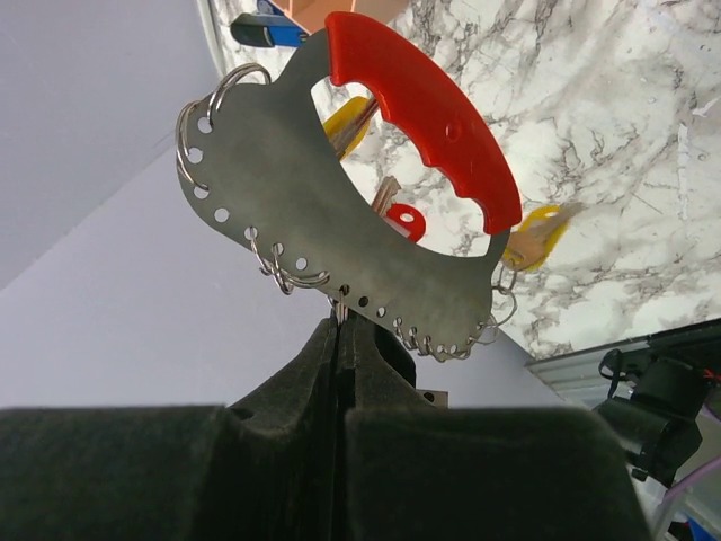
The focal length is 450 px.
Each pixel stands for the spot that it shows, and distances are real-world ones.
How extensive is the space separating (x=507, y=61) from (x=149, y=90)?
556mm

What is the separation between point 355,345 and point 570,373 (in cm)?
69.0

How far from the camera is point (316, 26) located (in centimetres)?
38.2

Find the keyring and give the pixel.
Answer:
(316, 204)

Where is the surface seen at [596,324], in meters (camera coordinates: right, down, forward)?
(0.300, 0.066, 0.564)

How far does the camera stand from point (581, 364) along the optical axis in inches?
25.94

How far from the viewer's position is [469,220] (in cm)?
58.3

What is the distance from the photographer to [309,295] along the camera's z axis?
766 mm

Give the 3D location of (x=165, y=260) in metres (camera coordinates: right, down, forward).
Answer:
(-0.334, -0.020, 0.748)

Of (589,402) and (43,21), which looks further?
(589,402)

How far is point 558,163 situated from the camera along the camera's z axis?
1.378 feet

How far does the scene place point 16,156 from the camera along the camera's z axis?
1.880ft

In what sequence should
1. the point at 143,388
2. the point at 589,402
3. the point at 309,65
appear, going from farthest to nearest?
the point at 589,402 > the point at 143,388 > the point at 309,65

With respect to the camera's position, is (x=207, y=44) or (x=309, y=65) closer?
(x=309, y=65)

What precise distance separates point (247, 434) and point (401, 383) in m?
0.054

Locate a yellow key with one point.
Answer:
(539, 233)

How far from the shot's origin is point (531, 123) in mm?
407

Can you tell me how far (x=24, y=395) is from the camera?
65.7cm

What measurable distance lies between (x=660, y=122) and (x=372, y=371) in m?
0.348
